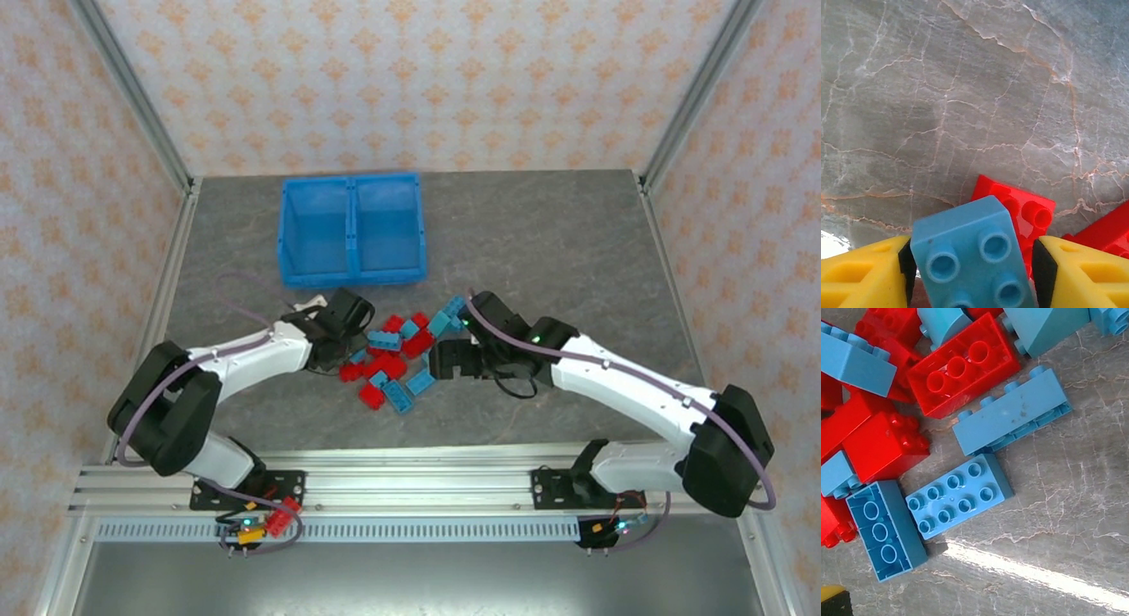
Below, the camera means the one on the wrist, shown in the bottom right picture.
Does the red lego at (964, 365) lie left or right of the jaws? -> Left.
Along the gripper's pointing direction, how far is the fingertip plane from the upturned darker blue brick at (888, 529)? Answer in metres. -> 0.106 metres.
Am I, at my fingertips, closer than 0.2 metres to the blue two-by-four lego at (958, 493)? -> Yep.
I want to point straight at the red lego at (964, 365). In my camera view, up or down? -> Up.
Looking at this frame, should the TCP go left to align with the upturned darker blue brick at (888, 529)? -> Yep.
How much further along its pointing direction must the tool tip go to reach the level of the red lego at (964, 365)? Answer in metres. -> 0.128 metres.
